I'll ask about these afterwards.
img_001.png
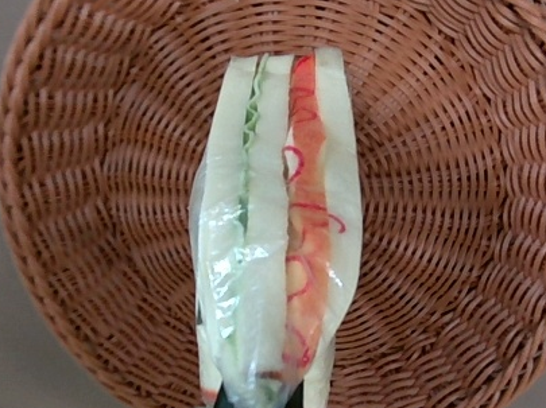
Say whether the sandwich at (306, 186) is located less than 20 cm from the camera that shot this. yes
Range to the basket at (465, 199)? 27.0 cm
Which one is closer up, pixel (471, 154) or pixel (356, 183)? pixel (356, 183)
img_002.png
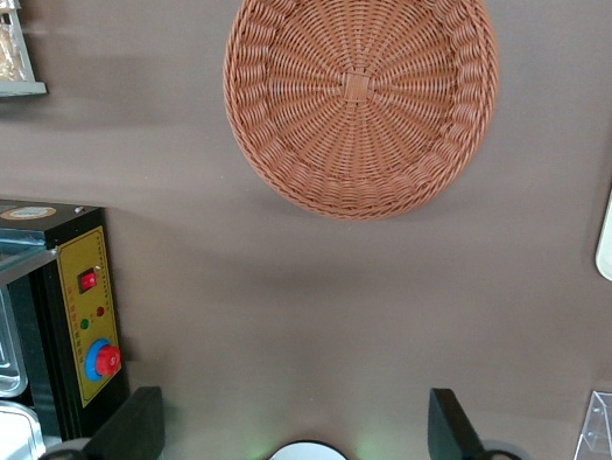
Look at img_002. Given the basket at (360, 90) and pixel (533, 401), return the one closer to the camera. the basket at (360, 90)
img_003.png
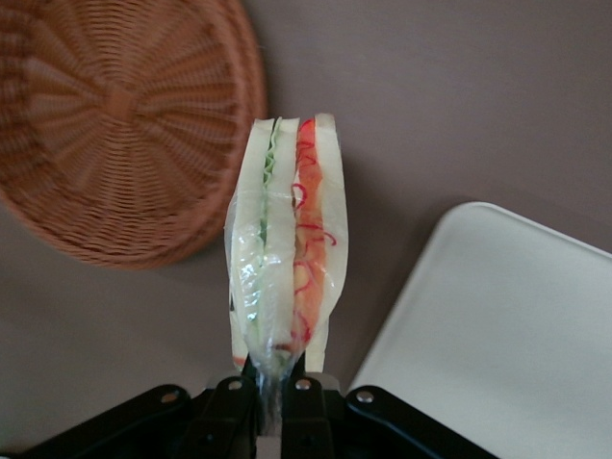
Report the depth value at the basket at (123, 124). 35.7 cm
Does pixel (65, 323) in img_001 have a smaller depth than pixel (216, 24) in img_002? yes
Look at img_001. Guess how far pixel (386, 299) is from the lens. 29.7 cm
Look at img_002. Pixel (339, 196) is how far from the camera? 54.4 cm
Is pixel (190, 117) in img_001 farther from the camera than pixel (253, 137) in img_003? yes
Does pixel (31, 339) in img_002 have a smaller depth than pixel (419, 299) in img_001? no
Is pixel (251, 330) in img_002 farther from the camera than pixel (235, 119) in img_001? yes
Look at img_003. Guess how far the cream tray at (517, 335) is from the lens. 34.4 cm
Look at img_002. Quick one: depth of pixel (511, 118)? 51.9 cm
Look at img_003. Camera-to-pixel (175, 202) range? 36.4 cm
